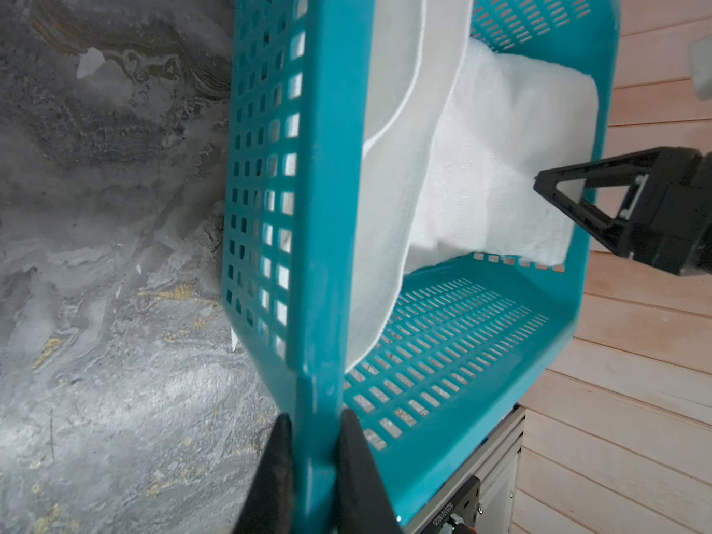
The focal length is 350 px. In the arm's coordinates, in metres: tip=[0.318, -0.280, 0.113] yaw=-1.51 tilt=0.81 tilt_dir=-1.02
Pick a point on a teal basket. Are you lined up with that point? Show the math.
Teal basket: pixel (479, 327)
Spot straight below the gripper: (168, 328)
Error right in the picture ≈ 0.187 m
Error up in the picture ≈ -0.029 m
Picture right, in the arm's axes = (cos(yaw), sin(yaw)) = (cos(-1.51), sin(-1.51)) = (0.061, -0.998)
Picture up, in the arm's axes = (-sin(yaw), cos(yaw)) = (0.998, 0.061)
Move = error right × picture right + error up × picture up = 0.187 × (0.061, -0.998) + (-0.029) × (0.998, 0.061) = (-0.018, -0.188) m
Goal = tip + move = (0.318, -0.280) + (-0.018, -0.188) = (0.300, -0.468) m
Length of the move = √((-0.018)² + (-0.188)²) = 0.189 m
Lined up (within 0.02 m)? 0.189 ≥ 0.02, so no
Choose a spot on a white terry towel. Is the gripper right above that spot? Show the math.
White terry towel: pixel (517, 122)
Spot straight below the gripper: (168, 328)
Error right in the picture ≈ 0.257 m
Error up in the picture ≈ 0.112 m
Picture right, in the arm's axes = (cos(yaw), sin(yaw)) = (cos(-1.51), sin(-1.51)) = (0.061, -0.998)
Picture up, in the arm's axes = (-sin(yaw), cos(yaw)) = (0.998, 0.061)
Move = error right × picture right + error up × picture up = 0.257 × (0.061, -0.998) + 0.112 × (0.998, 0.061) = (0.127, -0.250) m
Goal = tip + move = (0.318, -0.280) + (0.127, -0.250) = (0.445, -0.530) m
Length of the move = √(0.127² + (-0.250)²) = 0.280 m
Lined up (within 0.02 m)? 0.280 ≥ 0.02, so no
